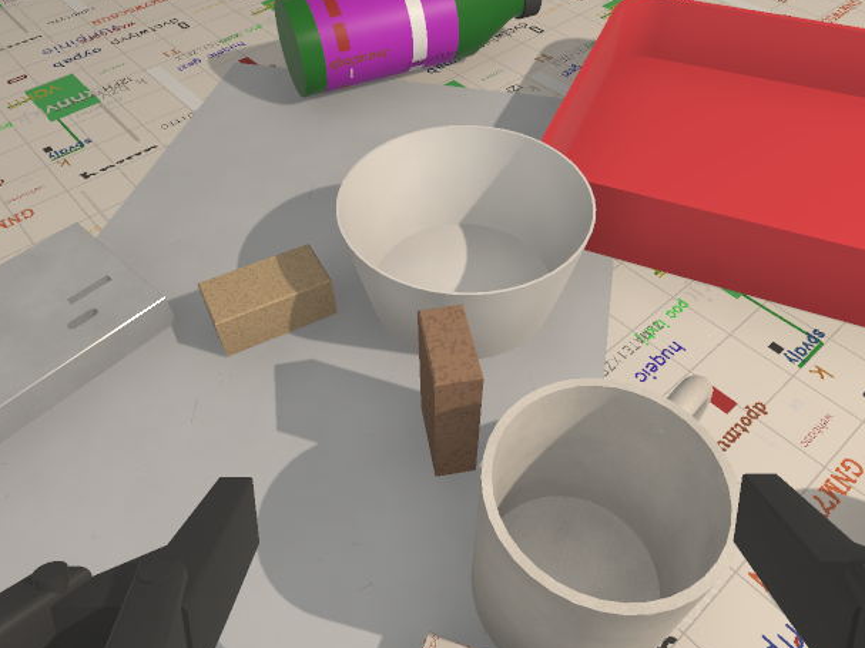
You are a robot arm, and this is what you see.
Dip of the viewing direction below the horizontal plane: 50°
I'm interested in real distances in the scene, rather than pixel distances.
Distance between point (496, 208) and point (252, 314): 14.4 cm
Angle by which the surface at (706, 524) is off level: 90°
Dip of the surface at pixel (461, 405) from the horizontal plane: 90°
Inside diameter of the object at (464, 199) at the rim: 11.5 cm
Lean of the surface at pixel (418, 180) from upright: 11°
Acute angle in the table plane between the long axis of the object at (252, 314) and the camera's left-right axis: 28°
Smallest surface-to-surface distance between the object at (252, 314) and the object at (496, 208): 1.3 cm
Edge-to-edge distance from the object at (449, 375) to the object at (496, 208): 1.3 cm
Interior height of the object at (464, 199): 5.6 cm
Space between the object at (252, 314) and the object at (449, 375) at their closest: 7.1 cm
